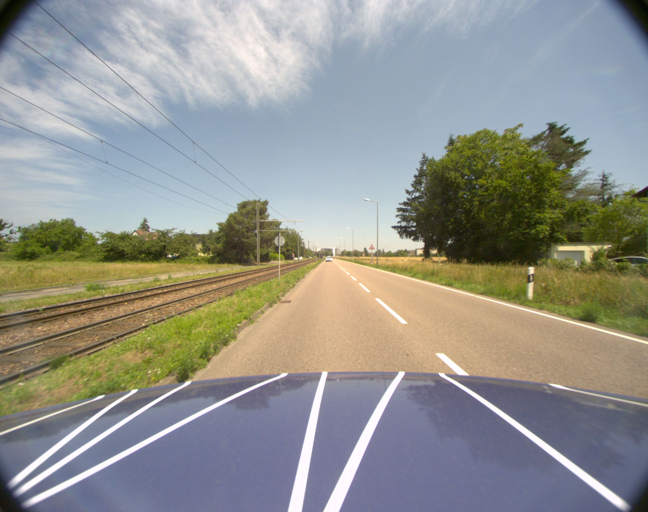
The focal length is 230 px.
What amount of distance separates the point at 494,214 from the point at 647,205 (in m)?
9.68

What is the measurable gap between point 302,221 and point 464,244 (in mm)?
23141

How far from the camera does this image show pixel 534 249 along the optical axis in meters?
20.9

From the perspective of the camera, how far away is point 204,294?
11.0 m

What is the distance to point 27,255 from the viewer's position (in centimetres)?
4934

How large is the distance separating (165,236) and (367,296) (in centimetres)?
5300

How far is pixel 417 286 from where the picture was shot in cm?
1161

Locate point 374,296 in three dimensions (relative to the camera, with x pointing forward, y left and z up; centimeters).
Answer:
(904, -194, -152)

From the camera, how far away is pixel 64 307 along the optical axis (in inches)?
348

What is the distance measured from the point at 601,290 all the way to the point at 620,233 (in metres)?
25.1

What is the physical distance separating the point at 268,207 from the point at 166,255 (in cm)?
2469

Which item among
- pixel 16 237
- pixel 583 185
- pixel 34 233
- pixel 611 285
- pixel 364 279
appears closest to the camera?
pixel 611 285

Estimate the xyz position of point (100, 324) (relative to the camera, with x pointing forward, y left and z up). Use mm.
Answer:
(6648, 6572, -1930)

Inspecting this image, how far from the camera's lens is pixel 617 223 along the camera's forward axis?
23976 millimetres

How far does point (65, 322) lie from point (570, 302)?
1485 centimetres

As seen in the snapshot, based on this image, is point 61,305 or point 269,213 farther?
point 269,213

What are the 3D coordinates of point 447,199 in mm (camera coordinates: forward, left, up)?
(28358, -15230, 7350)

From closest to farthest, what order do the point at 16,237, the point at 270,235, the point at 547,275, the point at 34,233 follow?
the point at 547,275 → the point at 270,235 → the point at 34,233 → the point at 16,237

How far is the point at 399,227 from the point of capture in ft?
157

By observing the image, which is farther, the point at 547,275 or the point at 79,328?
the point at 547,275

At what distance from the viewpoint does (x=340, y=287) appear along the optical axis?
1220cm

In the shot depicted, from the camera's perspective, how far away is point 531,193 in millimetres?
19523

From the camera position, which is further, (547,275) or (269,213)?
(269,213)
